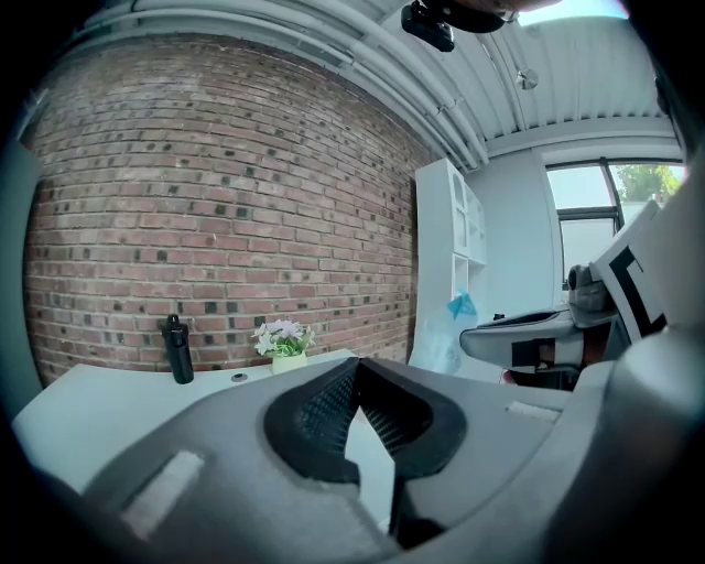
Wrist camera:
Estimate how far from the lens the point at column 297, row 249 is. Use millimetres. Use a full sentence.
The scene depth at the point at column 297, row 249 is 654 millimeters.
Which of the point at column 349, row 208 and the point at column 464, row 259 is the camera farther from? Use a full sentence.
Between the point at column 349, row 208 and the point at column 464, row 259, the more distant from the lens is the point at column 464, row 259.
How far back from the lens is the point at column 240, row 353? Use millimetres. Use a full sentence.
Looking through the camera, the point at column 240, row 353 is about 521 millimeters away.
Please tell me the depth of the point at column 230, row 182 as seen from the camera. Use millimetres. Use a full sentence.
The point at column 230, row 182 appears at a camera distance of 475 millimeters.
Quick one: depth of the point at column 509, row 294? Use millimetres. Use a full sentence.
The estimated depth of the point at column 509, row 294 from the camera is 1355 millimeters.
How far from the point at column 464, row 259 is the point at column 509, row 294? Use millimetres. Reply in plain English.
Straight-line distance, the point at column 509, row 294 to the point at column 464, row 259: 1000 millimeters.
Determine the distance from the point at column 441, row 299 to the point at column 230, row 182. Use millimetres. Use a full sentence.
The Euclidean distance from the point at column 441, row 299 to the point at column 230, row 182 measures 1176 millimeters.
